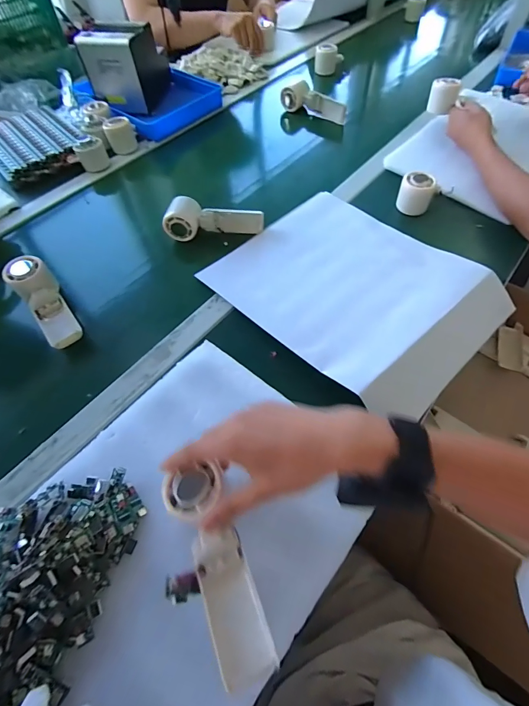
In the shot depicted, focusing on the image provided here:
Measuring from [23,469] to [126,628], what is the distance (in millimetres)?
221

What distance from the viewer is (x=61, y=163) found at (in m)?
0.718

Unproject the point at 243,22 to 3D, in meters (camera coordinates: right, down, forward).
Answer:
(-0.054, -0.879, 0.906)

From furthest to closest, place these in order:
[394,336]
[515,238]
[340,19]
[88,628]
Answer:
[340,19]
[515,238]
[394,336]
[88,628]

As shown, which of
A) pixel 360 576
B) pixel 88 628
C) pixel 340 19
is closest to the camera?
pixel 88 628

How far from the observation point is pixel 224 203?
5.748 ft

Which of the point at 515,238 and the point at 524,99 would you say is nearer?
the point at 515,238

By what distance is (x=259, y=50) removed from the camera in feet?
3.193

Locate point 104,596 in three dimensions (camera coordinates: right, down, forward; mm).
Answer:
(-141, 215, 331)

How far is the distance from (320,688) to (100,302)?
988 mm

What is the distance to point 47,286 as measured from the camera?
1.799 ft

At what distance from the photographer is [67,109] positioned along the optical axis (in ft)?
2.788

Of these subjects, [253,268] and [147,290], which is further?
[147,290]

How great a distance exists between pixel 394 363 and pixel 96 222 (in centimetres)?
78.4

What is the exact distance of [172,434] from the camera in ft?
1.349

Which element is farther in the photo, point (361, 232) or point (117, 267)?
point (117, 267)

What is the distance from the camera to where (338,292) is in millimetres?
529

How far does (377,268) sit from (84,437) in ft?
1.529

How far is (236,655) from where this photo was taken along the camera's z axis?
0.913 feet

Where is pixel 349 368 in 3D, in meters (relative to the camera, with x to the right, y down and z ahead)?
(0.104, 0.018, 0.435)

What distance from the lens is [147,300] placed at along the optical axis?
3.898 feet

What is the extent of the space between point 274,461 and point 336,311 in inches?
11.42

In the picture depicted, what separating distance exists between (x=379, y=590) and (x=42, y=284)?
66.8cm
